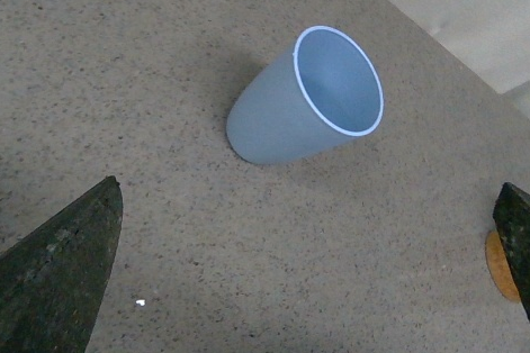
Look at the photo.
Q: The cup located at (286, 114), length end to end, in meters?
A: about 0.113m
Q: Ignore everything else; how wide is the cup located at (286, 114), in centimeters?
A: about 7.0cm
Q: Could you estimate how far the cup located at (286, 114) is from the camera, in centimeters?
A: about 28.1cm
